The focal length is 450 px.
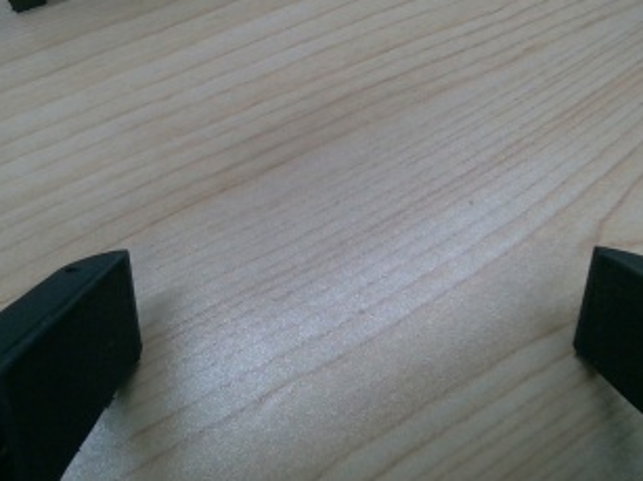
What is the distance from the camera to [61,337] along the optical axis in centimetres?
6.8

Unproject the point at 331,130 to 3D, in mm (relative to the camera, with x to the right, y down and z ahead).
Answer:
(4, -41, 168)

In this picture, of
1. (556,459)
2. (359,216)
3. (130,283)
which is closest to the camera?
(130,283)

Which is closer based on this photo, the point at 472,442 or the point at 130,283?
the point at 130,283

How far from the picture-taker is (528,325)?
0.136 metres

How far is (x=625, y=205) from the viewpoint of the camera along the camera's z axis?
0.156 m

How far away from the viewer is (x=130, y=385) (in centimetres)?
12.4

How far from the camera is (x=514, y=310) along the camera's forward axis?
0.452 feet

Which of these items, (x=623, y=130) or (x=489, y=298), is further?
(x=623, y=130)

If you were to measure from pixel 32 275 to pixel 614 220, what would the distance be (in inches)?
7.46

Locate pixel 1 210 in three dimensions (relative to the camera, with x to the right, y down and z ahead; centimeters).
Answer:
(-10.9, -1.0, 14.9)

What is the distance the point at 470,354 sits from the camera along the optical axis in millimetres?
131

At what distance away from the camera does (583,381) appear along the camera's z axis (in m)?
0.129

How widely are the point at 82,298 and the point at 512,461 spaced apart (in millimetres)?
110

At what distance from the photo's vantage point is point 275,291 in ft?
0.454

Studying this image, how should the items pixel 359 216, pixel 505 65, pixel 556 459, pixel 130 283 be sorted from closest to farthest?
pixel 130 283
pixel 556 459
pixel 359 216
pixel 505 65

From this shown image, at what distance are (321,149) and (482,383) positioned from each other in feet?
0.305

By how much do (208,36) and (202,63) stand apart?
1.6 centimetres

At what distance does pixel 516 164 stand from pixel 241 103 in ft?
0.340

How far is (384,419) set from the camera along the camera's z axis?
0.402 feet

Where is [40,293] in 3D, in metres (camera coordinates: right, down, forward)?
(-0.046, 0.009, 0.073)

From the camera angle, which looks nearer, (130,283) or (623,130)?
(130,283)

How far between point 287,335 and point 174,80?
0.373ft
